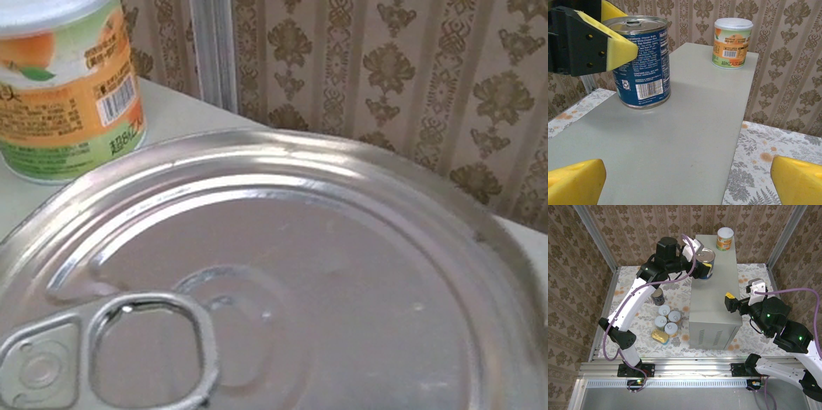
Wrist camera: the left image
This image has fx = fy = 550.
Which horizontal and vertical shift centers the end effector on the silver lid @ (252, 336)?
left 0.1 inches, up 0.8 inches
